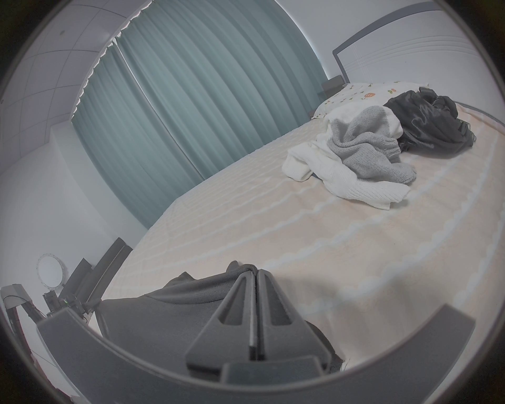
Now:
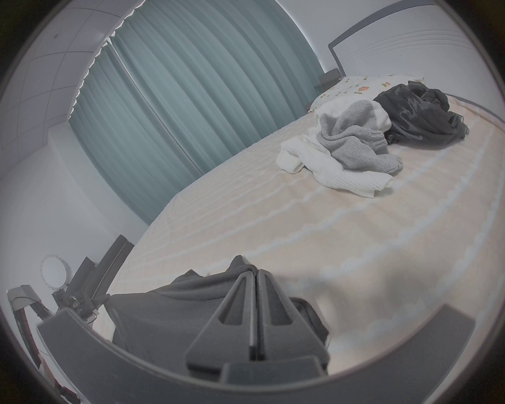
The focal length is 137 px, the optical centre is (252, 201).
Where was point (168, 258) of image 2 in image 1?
[165, 267]
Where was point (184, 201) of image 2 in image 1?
[184, 206]
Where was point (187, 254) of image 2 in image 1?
[185, 264]
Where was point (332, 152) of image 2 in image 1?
[344, 160]
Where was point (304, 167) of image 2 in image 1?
[312, 175]
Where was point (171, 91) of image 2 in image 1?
[174, 94]
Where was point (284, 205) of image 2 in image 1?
[292, 216]
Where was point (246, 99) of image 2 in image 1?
[249, 105]
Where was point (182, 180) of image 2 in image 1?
[183, 184]
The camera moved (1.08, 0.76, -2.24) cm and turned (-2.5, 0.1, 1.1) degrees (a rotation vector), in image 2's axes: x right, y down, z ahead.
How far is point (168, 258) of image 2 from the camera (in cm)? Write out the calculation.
Same point in image 1: (165, 267)
Lens distortion: too large to triangulate
Depth by eye ≈ 38.9 cm
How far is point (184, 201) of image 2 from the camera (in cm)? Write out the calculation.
Same point in image 1: (184, 206)
Lens distortion: small
With the camera's turn undone = (184, 206) rotated by (2.5, -0.1, -1.1) degrees = (184, 201)
Shift in x = 184 - 184 = 0 px, too small to triangulate
Depth by eye ≈ 90.1 cm
